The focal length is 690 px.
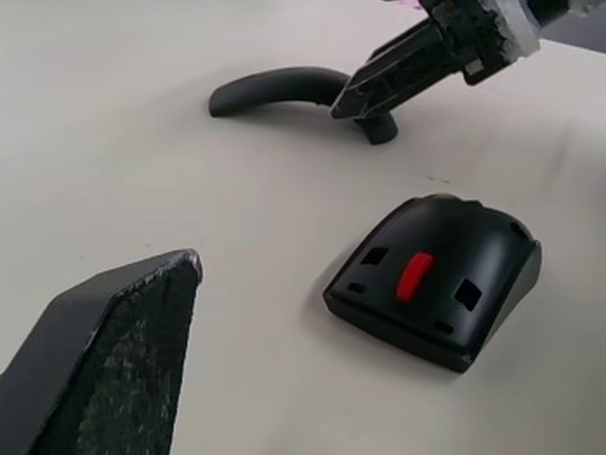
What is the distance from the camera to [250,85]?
406mm

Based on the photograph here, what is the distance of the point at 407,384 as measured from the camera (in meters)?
0.210

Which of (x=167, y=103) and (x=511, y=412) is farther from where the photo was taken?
(x=167, y=103)

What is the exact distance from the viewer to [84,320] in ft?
0.244

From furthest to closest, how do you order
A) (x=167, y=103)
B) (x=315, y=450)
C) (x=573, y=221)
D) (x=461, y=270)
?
(x=167, y=103), (x=573, y=221), (x=461, y=270), (x=315, y=450)

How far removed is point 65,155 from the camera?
0.331 metres

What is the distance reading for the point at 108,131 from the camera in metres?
0.363

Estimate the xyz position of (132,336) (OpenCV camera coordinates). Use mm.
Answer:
(-19, 12, 80)

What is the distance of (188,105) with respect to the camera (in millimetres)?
410

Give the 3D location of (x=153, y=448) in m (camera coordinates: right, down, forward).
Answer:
(-0.018, 0.027, 0.086)

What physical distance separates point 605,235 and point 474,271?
0.376 feet

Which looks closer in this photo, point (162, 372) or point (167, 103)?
point (162, 372)

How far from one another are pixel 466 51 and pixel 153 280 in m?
0.317

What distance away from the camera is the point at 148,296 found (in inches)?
3.37

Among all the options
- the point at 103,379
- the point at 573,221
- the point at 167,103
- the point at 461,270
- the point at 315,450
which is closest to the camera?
the point at 103,379

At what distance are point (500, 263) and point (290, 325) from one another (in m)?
0.080

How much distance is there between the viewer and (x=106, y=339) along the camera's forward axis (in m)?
0.073

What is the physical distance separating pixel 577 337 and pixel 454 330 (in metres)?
0.057

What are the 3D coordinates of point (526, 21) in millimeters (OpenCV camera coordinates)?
(119, -109, 350)

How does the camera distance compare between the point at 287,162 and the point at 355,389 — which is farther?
the point at 287,162

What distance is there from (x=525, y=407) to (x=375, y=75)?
0.225 metres

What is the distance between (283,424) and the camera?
0.190 meters

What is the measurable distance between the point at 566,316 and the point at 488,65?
175mm
